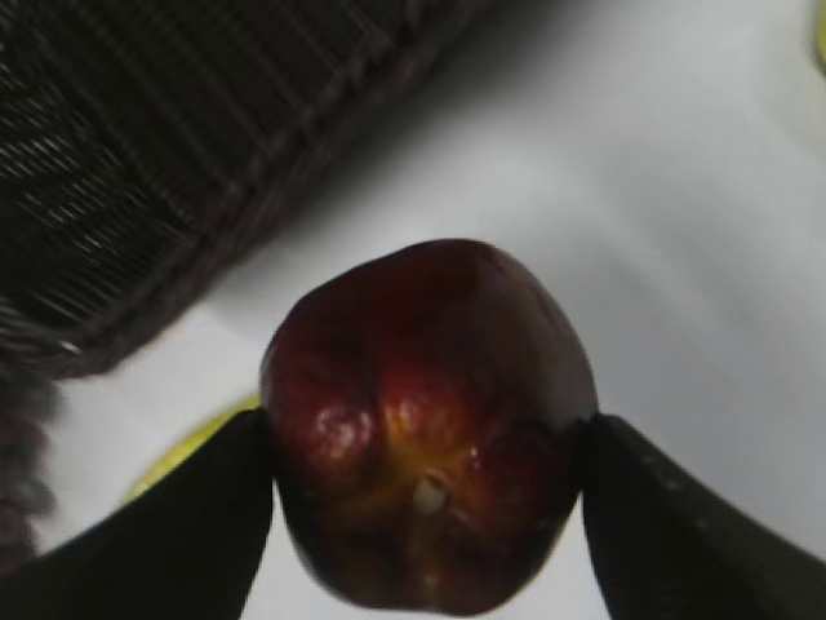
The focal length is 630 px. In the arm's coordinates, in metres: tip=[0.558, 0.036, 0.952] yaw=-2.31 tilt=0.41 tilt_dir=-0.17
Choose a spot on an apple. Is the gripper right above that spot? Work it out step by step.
Apple: pixel (427, 428)
Going straight down, the gripper lands at: (428, 463)
Gap right in the picture ~ 0.004 m
Gap up in the picture ~ 0.012 m
Picture right, in the arm's axes = (cos(yaw), sin(yaw)) = (cos(-2.31), sin(-2.31)) = (-0.674, -0.739)
Picture up, in the arm's axes = (-sin(yaw), cos(yaw)) = (0.739, -0.674)
Move = gap right * picture right + gap up * picture up = 0.004 * (-0.674, -0.739) + 0.012 * (0.739, -0.674) = (0.006, -0.011) m
Goal = tip + move = (0.558, 0.036) + (0.006, -0.011) = (0.564, 0.025) m
Distance to move = sqrt(0.006**2 + (-0.011)**2) = 0.013 m
Lined up (within 0.02 m)? 0.013 < 0.02, so yes
